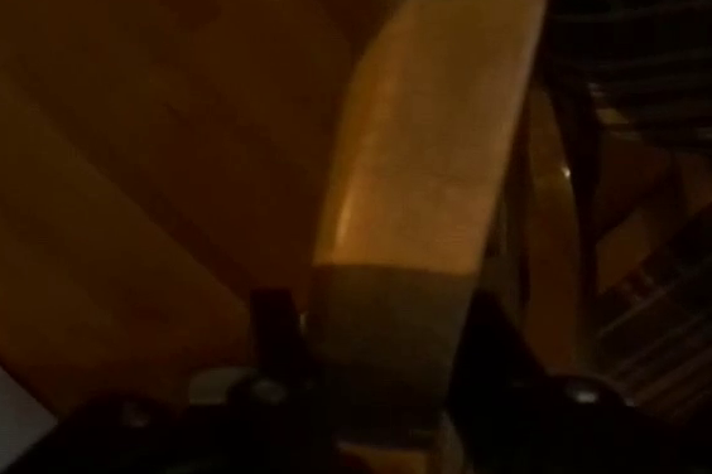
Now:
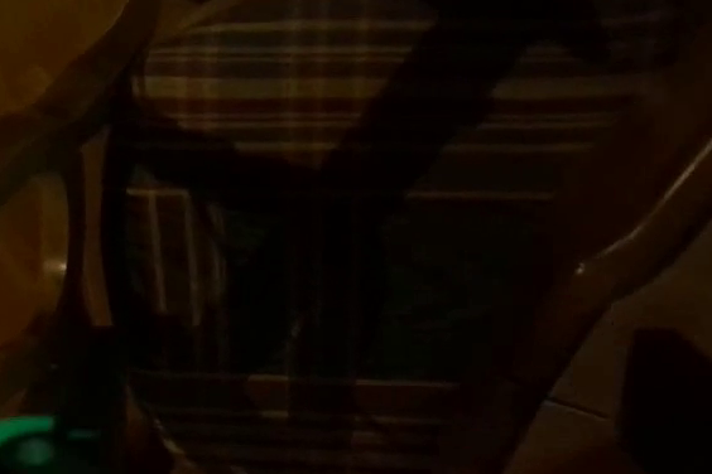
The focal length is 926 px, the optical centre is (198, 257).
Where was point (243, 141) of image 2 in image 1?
out of view
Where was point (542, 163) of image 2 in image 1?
out of view
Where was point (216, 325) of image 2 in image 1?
out of view
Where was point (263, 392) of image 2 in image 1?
out of view
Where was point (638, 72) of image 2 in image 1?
out of view
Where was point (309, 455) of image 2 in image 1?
out of view
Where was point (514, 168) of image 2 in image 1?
out of view
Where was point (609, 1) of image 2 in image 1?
out of view
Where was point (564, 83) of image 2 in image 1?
out of view
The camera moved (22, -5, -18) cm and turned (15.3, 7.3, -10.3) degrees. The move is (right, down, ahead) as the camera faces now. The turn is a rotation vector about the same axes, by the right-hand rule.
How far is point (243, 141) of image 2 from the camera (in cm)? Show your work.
In image 1: out of view, so can't triangulate
Depth: about 70.3 cm
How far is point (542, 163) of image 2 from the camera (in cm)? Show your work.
In image 1: out of view, so can't triangulate
Depth: about 66.3 cm
